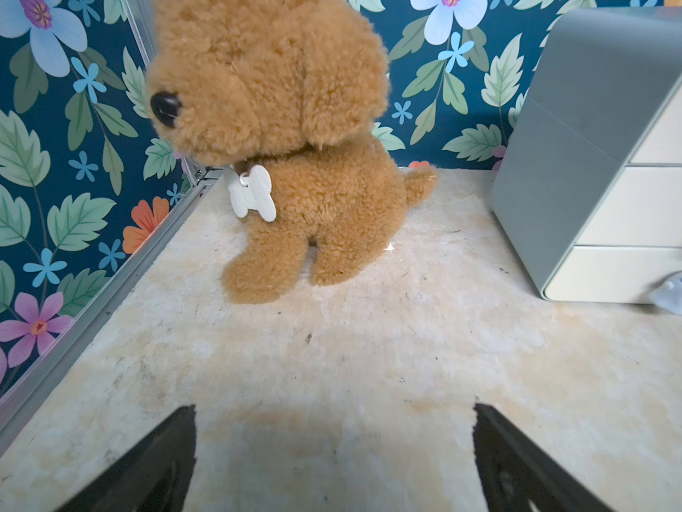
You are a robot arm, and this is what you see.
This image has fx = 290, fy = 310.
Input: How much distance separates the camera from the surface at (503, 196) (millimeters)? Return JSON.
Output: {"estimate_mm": 301}
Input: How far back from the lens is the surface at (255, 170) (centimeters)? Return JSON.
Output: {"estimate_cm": 18.4}
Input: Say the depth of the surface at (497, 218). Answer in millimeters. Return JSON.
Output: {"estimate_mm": 313}
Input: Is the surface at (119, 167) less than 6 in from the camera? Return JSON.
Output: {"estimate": false}
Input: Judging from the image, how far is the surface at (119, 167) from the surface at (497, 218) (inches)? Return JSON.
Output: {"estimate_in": 17.2}
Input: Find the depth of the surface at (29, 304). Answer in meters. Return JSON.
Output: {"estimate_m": 0.253}
